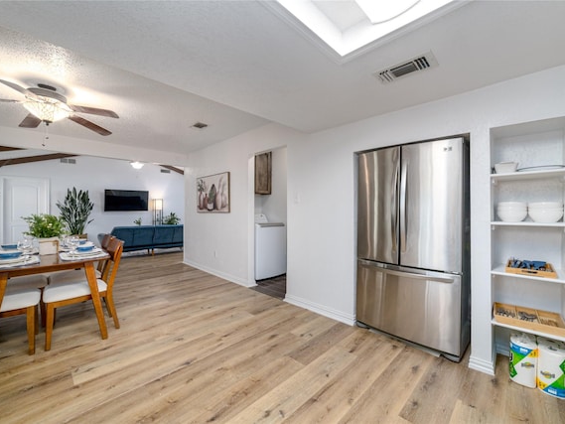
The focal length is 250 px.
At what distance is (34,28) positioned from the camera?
141 centimetres

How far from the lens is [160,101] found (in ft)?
9.44

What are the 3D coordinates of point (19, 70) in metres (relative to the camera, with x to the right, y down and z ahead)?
(-2.29, -1.23, 2.30)

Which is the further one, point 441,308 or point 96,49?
point 441,308

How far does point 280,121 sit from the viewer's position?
8.68 ft

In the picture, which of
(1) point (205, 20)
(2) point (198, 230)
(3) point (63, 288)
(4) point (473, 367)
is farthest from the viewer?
(2) point (198, 230)

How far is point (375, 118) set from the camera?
2471 mm

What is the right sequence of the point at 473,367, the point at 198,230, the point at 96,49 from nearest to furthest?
the point at 96,49, the point at 473,367, the point at 198,230

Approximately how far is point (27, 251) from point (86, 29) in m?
2.54

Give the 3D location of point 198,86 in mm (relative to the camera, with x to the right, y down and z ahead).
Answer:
(-643, -963, 1950)

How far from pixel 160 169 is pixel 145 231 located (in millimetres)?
3100

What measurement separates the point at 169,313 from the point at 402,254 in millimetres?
2666

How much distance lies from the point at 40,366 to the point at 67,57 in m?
2.42

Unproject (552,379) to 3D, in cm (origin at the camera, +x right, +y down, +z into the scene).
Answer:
(178, 111, 155)

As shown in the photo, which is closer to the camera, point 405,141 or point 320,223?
point 405,141

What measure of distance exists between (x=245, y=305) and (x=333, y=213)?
1.61m

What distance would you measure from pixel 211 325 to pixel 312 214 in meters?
1.66

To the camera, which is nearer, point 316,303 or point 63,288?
point 63,288

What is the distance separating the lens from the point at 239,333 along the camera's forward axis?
249cm

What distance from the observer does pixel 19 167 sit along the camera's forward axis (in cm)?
674

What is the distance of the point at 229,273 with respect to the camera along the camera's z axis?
4.39 m

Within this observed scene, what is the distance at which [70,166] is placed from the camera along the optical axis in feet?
24.5

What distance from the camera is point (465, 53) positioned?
4.79 ft
